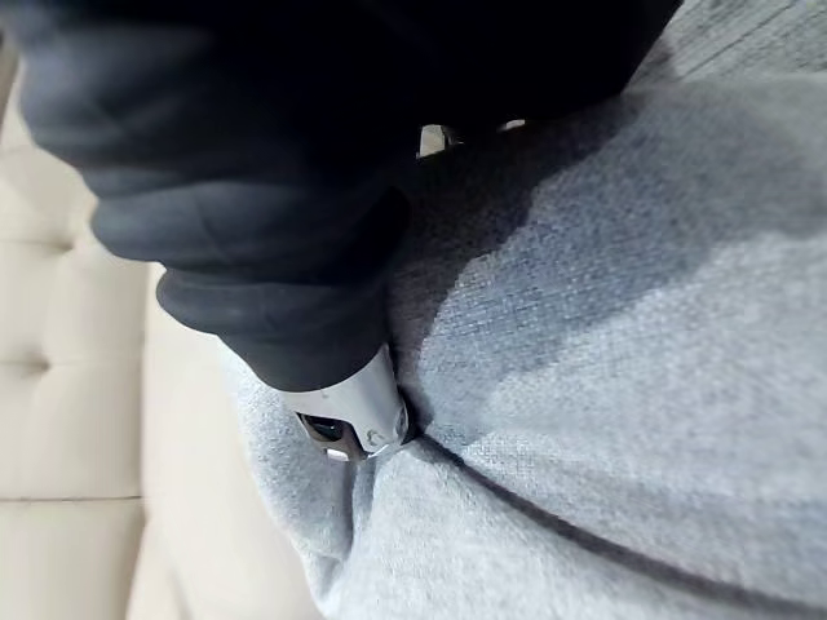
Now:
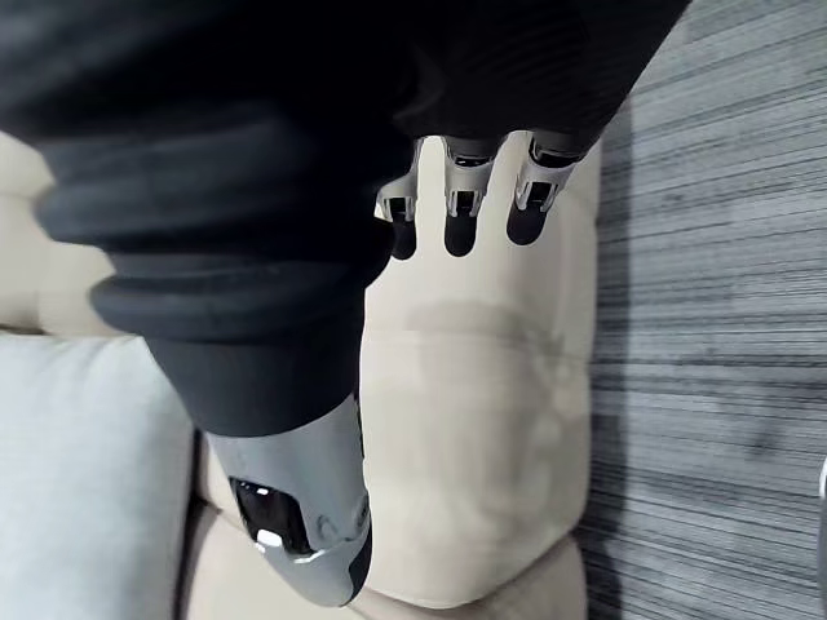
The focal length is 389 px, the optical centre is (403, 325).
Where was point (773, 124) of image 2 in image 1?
out of view
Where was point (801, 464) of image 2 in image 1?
out of view
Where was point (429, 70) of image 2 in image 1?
on the gripper
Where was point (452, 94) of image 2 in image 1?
on the gripper
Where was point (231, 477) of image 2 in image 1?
on the gripper
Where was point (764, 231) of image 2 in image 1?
out of view
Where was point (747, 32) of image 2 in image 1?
out of view
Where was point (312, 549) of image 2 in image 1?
on the gripper
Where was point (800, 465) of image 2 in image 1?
out of view
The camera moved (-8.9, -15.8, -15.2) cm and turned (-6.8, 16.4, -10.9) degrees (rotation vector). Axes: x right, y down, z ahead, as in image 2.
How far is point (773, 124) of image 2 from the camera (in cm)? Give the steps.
Same point in image 1: out of view, so can't triangulate
Depth ≈ 46.9 cm
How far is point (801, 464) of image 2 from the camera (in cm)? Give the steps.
Same point in image 1: out of view, so can't triangulate
Depth ≈ 40.6 cm
